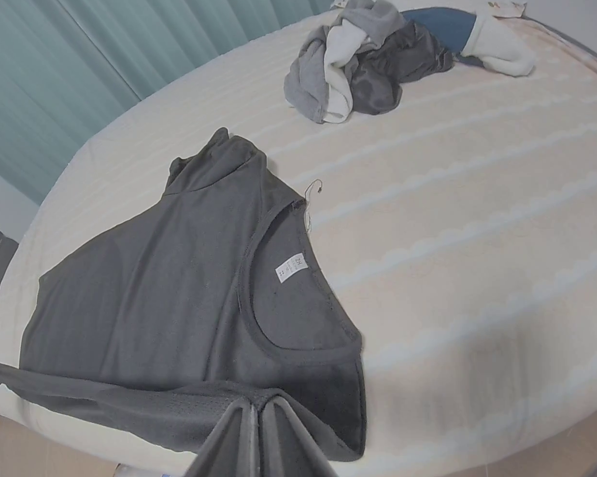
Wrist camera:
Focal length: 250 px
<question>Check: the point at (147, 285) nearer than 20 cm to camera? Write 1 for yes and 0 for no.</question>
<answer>0</answer>
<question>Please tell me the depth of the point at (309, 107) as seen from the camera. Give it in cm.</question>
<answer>~38.6 cm.</answer>
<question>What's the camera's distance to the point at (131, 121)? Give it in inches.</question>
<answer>~34.2 in.</answer>
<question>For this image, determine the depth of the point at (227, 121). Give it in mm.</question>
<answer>~498 mm.</answer>
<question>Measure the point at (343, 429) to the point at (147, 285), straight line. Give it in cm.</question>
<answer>~28.4 cm.</answer>
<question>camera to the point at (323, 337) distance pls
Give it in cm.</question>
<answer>~19.7 cm.</answer>
